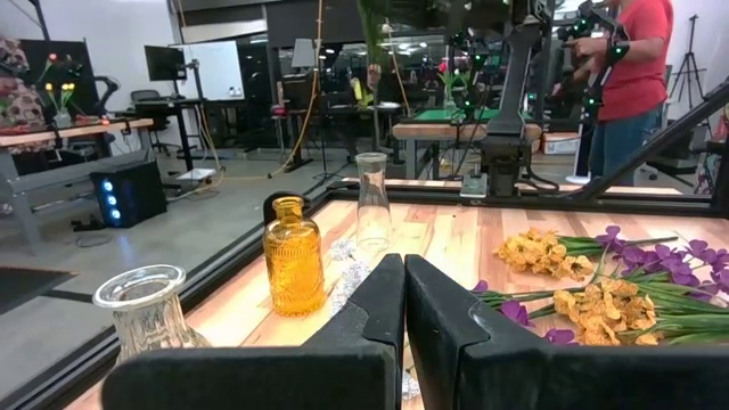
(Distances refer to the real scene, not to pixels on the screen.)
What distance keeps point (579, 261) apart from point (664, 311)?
11.5 centimetres

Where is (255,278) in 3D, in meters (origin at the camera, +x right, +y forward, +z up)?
(-0.153, 0.503, -0.095)

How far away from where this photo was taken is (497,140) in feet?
2.266

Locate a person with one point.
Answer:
[632,80]

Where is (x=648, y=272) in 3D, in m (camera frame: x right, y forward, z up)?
(0.344, 0.446, -0.079)

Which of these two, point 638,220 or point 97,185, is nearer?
point 638,220

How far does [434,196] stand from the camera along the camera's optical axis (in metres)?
0.770

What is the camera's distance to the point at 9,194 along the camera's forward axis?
2601 mm

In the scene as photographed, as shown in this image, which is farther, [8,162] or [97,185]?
[97,185]

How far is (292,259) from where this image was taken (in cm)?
39.7

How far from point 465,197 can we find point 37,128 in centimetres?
339.0

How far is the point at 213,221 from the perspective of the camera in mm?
3239

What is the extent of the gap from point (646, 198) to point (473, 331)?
0.819m

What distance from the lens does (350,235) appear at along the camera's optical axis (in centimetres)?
62.9

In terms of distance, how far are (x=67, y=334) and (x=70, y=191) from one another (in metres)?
1.857

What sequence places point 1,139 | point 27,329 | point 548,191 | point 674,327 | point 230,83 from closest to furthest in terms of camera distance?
point 674,327, point 548,191, point 27,329, point 1,139, point 230,83

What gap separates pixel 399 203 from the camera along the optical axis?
787mm

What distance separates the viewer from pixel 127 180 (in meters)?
3.092
